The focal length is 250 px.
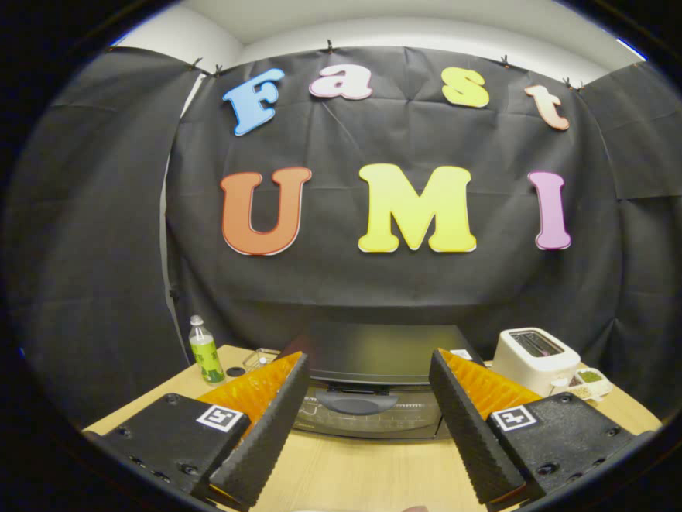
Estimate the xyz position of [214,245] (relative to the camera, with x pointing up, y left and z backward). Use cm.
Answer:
(4.3, 41.6, -76.2)

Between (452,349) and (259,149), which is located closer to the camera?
(452,349)

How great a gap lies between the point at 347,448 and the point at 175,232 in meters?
0.891

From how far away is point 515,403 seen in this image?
2.60 inches

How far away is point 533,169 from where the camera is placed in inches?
24.45

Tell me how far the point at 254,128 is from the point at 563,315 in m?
1.345

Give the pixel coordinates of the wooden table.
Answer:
[366,470]

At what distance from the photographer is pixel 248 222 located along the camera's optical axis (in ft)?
2.463

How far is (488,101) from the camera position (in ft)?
2.178

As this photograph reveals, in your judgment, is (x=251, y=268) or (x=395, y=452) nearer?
(x=395, y=452)

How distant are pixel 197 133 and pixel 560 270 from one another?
4.755ft

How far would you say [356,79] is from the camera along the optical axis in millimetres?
739

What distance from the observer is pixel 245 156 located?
2.570ft

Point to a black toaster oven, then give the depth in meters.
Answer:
[376, 355], 0.352 meters

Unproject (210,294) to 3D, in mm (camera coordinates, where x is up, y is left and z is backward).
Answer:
(-142, 438, -761)

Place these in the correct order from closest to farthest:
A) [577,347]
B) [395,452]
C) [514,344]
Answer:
[395,452]
[514,344]
[577,347]

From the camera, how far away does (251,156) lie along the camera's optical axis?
30.73 inches

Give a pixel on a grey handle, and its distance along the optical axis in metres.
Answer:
(356, 401), 0.272 metres

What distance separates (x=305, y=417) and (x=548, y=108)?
1.368 meters

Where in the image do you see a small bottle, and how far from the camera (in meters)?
(204,352), 0.456 meters

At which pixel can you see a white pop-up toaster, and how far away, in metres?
(536, 359), 0.295 metres

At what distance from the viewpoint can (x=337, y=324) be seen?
492 millimetres
